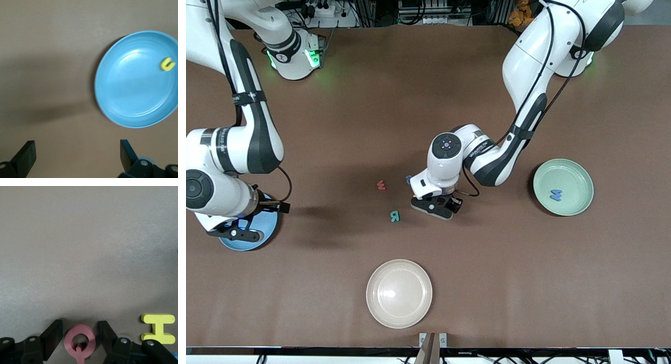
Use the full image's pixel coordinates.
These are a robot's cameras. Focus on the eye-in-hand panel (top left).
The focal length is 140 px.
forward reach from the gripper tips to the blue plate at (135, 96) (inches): 6.0
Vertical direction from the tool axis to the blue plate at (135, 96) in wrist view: up
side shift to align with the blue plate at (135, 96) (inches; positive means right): 4.6
